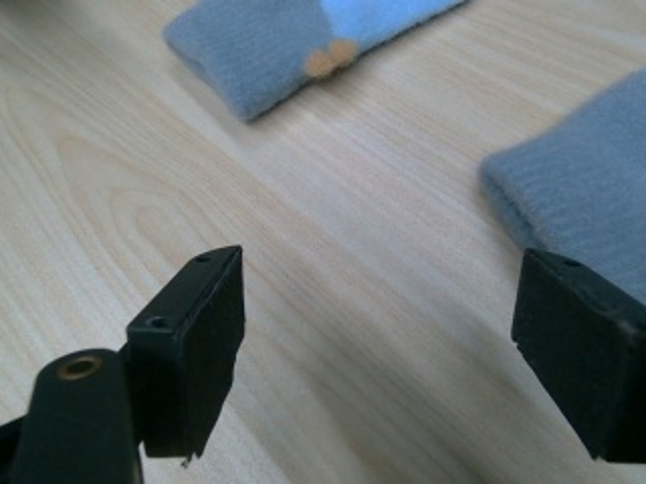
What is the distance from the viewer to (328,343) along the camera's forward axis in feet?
0.408

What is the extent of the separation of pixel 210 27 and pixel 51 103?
0.076 m

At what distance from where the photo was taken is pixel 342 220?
0.139m

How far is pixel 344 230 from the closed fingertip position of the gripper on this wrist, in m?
0.028

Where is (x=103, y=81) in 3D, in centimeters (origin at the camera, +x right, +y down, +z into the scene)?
(-8.9, -6.6, 18.1)

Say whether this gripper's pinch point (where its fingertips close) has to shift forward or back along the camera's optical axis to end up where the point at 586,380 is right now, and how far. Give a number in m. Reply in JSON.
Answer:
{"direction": "back", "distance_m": 0.041}

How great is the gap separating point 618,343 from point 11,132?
212 millimetres

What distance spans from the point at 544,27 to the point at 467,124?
0.051 meters

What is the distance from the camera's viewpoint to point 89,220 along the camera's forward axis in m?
0.154

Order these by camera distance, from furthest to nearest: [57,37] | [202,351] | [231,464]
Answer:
[57,37], [231,464], [202,351]

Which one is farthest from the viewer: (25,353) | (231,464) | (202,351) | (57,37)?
(57,37)

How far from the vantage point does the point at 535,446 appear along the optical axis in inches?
4.17

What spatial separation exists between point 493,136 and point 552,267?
73mm

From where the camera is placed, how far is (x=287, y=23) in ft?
0.516

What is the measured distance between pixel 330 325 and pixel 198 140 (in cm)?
8.4

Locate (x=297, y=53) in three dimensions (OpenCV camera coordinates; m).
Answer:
(-0.009, -0.065, 0.152)

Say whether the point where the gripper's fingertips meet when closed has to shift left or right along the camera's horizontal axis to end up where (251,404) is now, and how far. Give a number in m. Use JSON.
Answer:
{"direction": "left", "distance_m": 0.032}

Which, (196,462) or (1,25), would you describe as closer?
(196,462)

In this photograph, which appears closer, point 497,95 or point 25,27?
point 497,95

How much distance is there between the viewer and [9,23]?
8.11 inches

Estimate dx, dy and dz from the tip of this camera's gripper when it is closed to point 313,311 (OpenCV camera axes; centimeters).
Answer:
(-1.5, 1.4, 1.7)

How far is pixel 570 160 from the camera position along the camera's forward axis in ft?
0.389

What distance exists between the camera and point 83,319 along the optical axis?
0.140m

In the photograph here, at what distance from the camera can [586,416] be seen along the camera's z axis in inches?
2.79

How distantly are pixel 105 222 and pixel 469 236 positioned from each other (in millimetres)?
121

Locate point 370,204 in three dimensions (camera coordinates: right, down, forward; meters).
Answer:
(0.015, -0.012, 0.139)

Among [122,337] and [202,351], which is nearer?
[202,351]
